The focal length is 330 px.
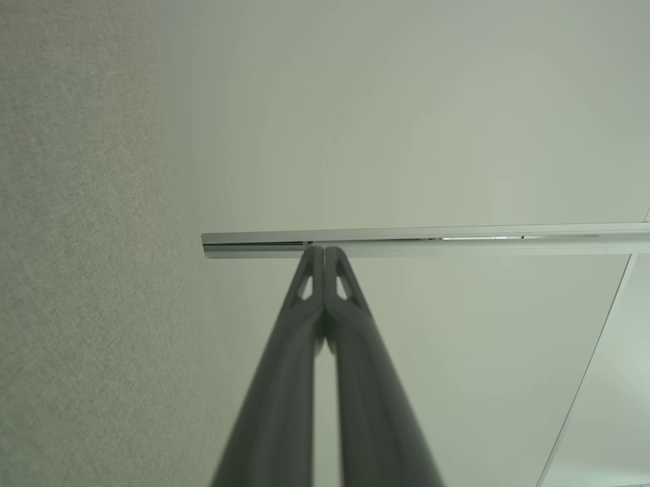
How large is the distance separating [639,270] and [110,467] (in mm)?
1041

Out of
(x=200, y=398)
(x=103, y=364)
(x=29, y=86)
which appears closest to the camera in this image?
(x=29, y=86)

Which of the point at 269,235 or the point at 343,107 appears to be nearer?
the point at 343,107

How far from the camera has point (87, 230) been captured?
0.22 m

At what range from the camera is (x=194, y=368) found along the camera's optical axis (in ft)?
1.25

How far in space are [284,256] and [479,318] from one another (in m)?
0.52

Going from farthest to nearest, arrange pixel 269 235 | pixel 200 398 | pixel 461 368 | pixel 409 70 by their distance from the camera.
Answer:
pixel 461 368
pixel 269 235
pixel 409 70
pixel 200 398

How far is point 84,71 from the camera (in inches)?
8.53

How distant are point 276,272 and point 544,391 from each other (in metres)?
0.84

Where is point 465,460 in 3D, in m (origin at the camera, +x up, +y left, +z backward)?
(-0.723, -0.467, -1.093)

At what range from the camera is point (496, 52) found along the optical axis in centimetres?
57.4

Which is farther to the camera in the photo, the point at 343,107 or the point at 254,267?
the point at 254,267

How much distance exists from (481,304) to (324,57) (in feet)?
2.20

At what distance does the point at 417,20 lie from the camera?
1.813 ft

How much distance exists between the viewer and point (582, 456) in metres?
1.06

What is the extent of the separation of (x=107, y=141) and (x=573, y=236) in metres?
0.90

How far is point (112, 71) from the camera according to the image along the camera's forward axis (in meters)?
0.25

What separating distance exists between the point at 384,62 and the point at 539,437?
119.2 cm

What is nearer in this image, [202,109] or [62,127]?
[62,127]

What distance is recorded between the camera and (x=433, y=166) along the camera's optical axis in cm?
67.7

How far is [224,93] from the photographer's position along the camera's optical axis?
24.03 inches

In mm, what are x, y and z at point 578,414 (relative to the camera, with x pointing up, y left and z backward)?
(-517, -764, -967)

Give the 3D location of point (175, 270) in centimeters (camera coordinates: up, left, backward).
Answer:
(-2.7, 15.2, -34.3)
